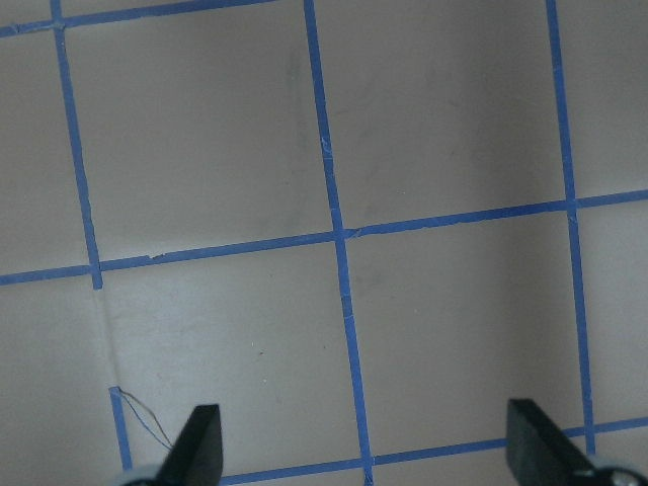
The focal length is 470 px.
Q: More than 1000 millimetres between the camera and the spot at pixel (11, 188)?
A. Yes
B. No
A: B.
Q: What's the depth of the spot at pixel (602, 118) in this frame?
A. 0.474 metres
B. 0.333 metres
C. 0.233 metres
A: A.
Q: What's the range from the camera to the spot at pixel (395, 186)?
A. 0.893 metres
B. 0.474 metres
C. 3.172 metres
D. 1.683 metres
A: B.
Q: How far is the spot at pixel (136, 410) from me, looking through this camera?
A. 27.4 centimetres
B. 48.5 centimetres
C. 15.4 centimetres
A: B.
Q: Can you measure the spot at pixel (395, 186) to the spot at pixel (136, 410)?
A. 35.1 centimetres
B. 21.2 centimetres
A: A.
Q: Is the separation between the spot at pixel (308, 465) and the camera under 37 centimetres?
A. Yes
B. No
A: B.
